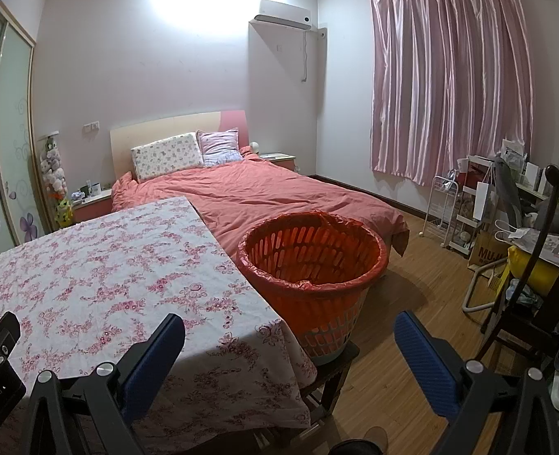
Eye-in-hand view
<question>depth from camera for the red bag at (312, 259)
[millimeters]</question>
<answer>600 millimeters</answer>
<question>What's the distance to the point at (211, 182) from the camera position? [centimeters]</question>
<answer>184.8 centimeters</answer>
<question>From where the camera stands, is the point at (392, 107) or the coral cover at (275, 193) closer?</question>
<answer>the coral cover at (275, 193)</answer>
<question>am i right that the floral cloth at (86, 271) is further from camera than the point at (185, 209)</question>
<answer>no</answer>
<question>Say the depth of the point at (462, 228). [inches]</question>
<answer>69.1 inches</answer>
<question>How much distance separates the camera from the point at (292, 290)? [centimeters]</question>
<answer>34.0 centimeters</answer>
